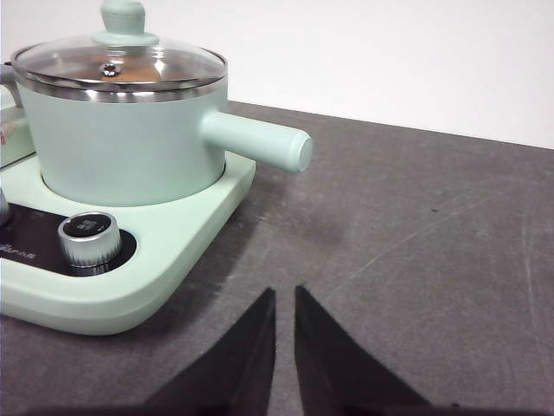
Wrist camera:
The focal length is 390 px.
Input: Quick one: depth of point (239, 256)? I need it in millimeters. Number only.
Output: 348
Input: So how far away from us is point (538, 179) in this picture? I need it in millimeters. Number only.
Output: 549
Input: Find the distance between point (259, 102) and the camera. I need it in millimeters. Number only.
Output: 750
